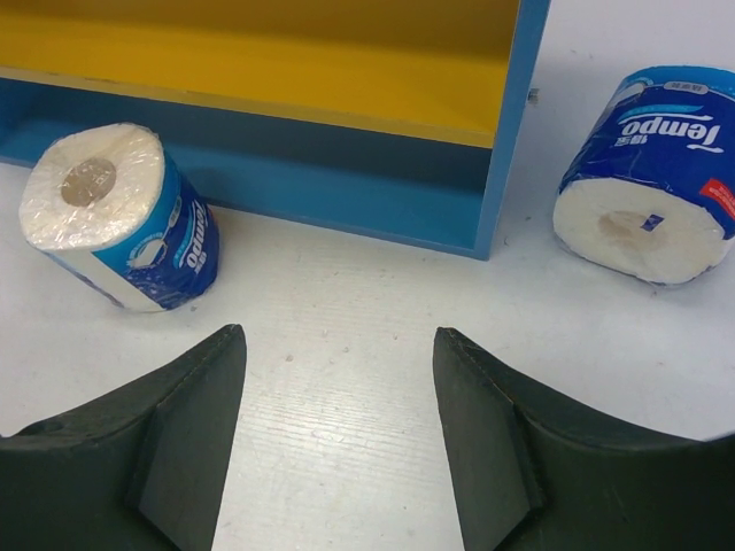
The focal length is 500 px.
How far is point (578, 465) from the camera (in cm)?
5.7
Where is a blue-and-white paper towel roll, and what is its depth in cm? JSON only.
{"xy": [660, 178], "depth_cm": 28.7}
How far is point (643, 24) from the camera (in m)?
0.477
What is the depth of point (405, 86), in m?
0.291
